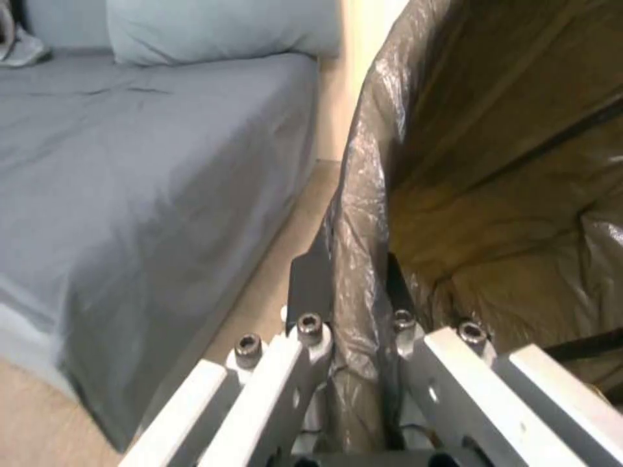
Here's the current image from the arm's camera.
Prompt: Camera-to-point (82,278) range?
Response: Roughly 33.7 centimeters.

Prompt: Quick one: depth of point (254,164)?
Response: The depth is 60.5 centimeters.

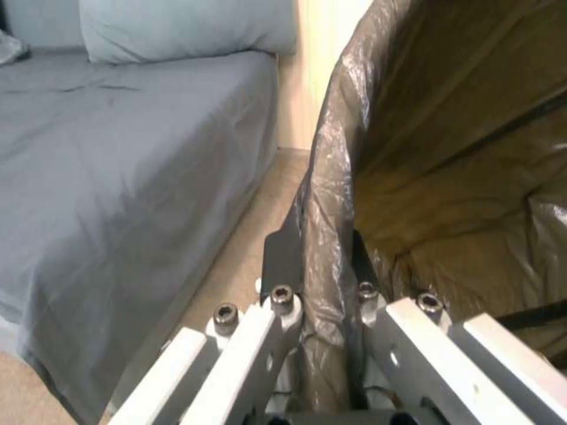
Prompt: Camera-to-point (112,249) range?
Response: Roughly 39.0 centimeters.

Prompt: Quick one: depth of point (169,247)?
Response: The depth is 49.3 centimeters.

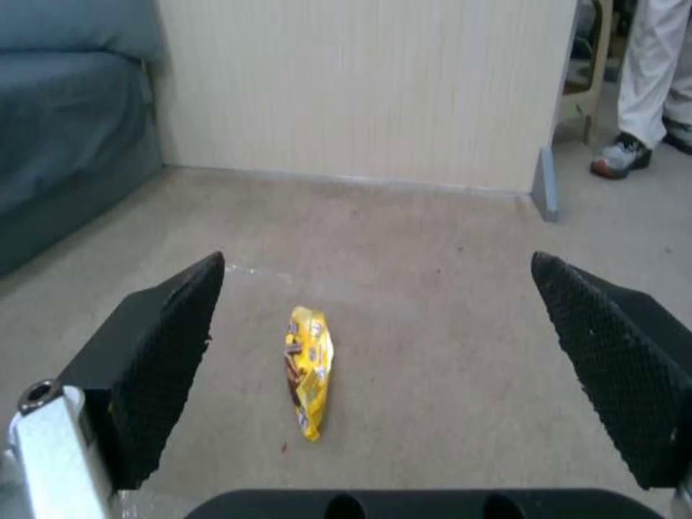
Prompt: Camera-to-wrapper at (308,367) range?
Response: Roughly 53.6 centimeters.

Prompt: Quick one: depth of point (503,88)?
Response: The depth is 92.5 centimeters.

